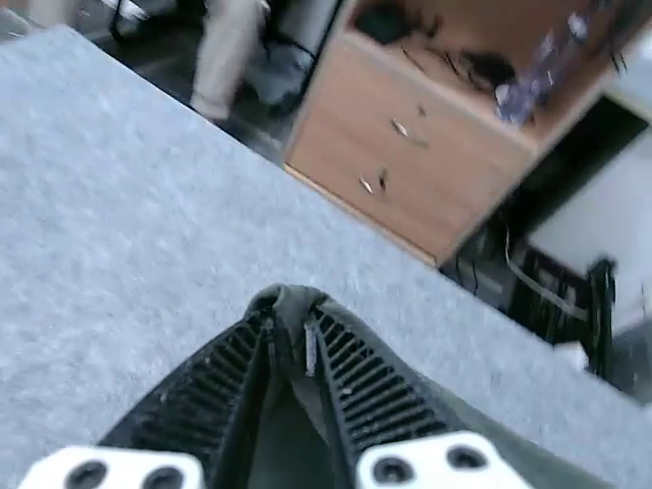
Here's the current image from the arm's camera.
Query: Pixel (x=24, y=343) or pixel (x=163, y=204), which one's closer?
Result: pixel (x=24, y=343)
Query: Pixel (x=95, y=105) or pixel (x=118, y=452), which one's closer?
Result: pixel (x=118, y=452)
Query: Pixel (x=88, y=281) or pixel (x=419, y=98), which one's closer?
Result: pixel (x=88, y=281)
